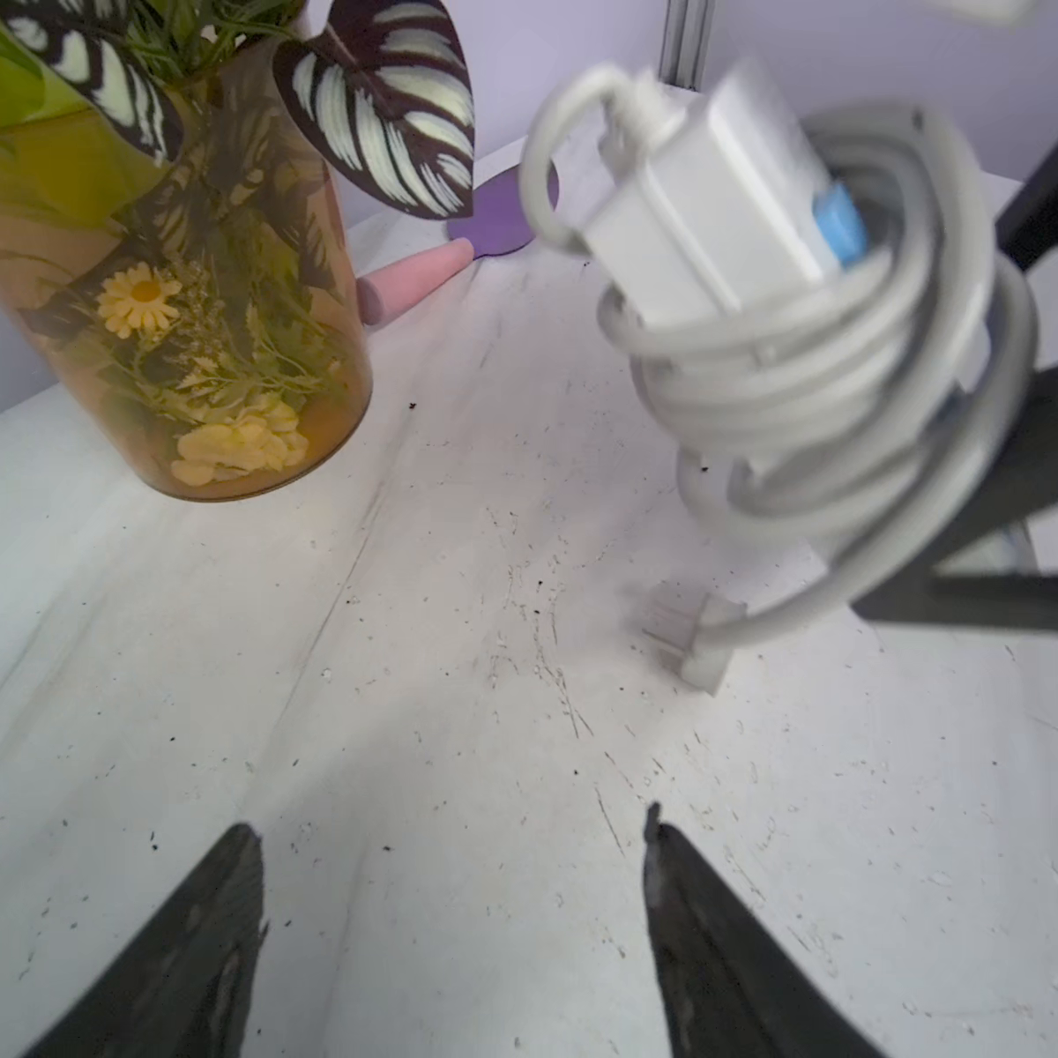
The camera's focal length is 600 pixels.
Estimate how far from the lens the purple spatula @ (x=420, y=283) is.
~37.1 centimeters.
